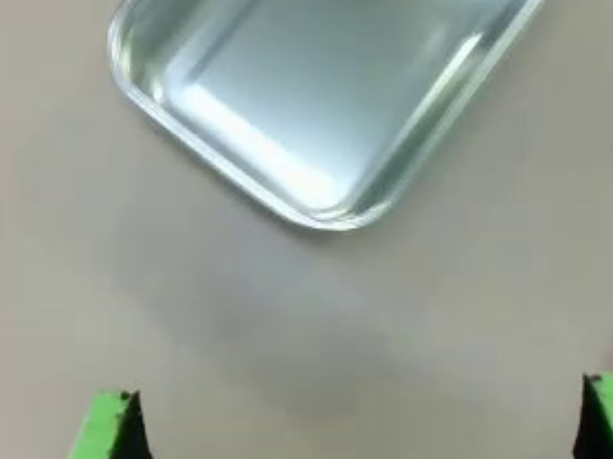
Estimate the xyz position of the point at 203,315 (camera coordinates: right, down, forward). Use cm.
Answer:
(-4.4, 3.6, 33.3)

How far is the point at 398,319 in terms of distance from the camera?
340mm

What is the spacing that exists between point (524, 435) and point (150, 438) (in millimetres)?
164

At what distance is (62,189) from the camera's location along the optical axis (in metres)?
0.333

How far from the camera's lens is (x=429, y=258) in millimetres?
345

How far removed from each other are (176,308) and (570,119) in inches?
7.89

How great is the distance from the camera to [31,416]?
1.053 feet

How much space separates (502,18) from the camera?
13.45 inches

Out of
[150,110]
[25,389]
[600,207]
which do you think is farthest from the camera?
[600,207]

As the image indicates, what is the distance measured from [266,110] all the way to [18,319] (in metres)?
0.142

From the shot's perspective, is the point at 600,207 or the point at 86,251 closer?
the point at 86,251

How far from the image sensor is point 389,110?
0.349 m

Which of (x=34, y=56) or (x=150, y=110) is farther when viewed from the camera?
(x=34, y=56)

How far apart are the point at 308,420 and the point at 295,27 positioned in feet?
0.570

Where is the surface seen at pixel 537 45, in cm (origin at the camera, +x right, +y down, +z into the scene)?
(11.1, -8.8, 36.2)

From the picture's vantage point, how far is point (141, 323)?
1.082ft

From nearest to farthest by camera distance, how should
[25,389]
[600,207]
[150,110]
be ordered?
[150,110], [25,389], [600,207]

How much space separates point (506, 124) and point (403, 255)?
3.11 inches

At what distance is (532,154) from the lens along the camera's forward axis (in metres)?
0.354

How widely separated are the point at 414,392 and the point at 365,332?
3.4cm

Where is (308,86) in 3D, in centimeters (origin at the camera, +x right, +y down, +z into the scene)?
(0.1, -6.3, 34.7)

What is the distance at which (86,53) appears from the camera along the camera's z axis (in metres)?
0.340
